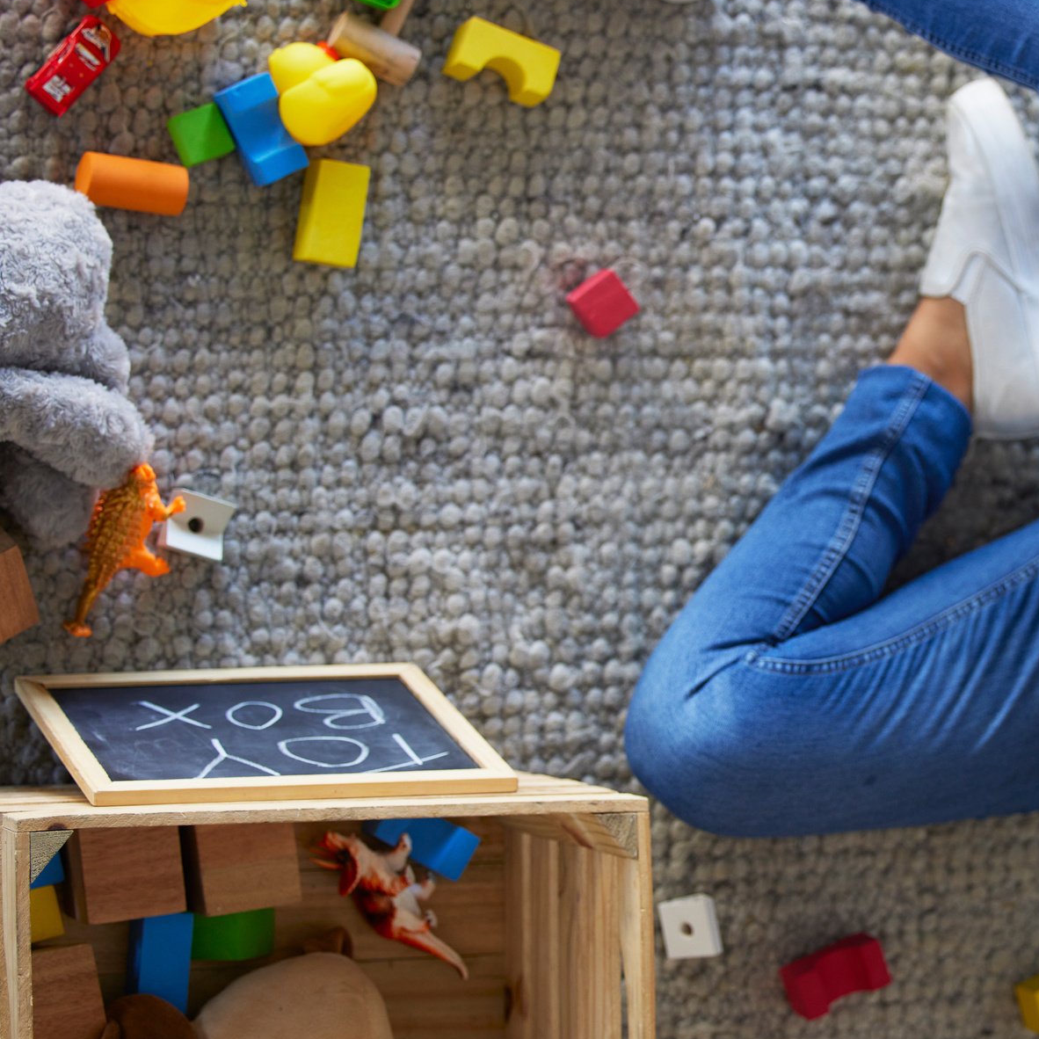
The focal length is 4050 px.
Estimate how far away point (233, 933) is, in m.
2.686
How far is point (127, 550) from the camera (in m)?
2.682
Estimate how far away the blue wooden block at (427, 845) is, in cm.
273.6
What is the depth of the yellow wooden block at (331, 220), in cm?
275.8
